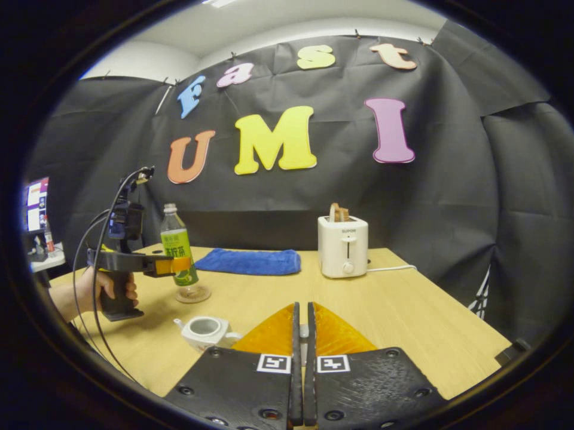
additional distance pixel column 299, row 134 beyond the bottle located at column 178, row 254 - 38.2 cm
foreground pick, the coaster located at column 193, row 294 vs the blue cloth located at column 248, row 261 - the coaster
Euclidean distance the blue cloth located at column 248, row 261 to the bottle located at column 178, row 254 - 29.9 cm
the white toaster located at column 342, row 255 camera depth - 46.2 cm
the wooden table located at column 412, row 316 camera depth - 23.6 cm
